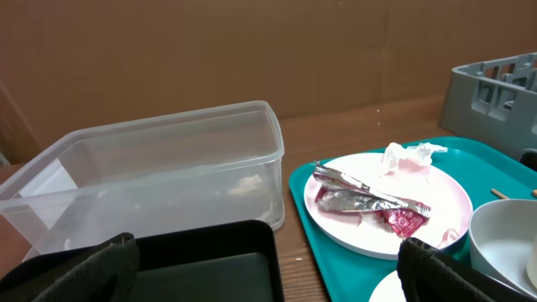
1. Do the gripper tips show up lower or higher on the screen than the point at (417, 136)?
In the 2D image, the gripper tips appear lower than the point at (417, 136).
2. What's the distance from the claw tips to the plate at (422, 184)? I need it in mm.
328mm from the fingertips.
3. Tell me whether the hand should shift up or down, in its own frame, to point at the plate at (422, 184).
The gripper should go down.
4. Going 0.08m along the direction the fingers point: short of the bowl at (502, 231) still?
Yes.
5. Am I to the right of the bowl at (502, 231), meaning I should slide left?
No.
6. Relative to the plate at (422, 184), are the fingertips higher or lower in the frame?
In the frame, the fingertips appear lower than the plate at (422, 184).
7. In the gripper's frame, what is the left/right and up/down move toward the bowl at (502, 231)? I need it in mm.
The gripper should go 229mm to the right and 114mm down.
